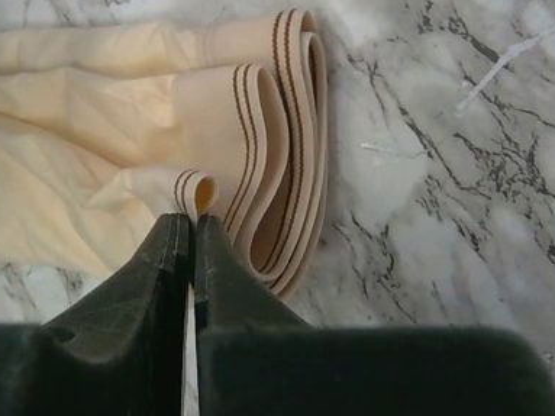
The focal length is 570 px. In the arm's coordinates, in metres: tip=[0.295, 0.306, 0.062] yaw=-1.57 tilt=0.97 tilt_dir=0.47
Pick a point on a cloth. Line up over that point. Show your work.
Cloth: at (112, 128)
Where the gripper would land: (238, 217)
Error right in the picture ≈ -0.061 m
Error up in the picture ≈ 0.027 m
Picture right, in the arm's axes = (cos(yaw), sin(yaw)) = (cos(-1.57), sin(-1.57)) = (0.001, -1.000)
Picture up, in the arm's axes = (-sin(yaw), cos(yaw)) = (1.000, 0.001)
Move = error right · picture right + error up · picture up = -0.061 · (0.001, -1.000) + 0.027 · (1.000, 0.001) = (0.027, 0.061) m
New position = tip + move = (0.295, 0.306) + (0.027, 0.061) = (0.322, 0.367) m
Length of the move = √(0.027² + 0.061²) = 0.067 m
Lined up before the move (within 0.02 m)? 0.067 ≥ 0.02, so no
